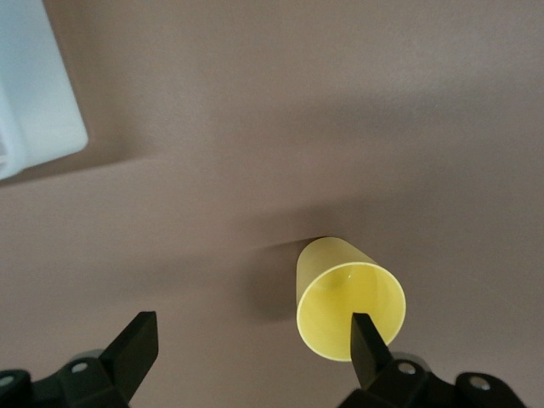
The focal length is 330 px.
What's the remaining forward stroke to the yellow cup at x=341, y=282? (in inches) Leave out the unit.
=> 5.6
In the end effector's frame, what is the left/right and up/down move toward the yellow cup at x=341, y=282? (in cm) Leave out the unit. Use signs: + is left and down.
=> [-7.2, 2.1]
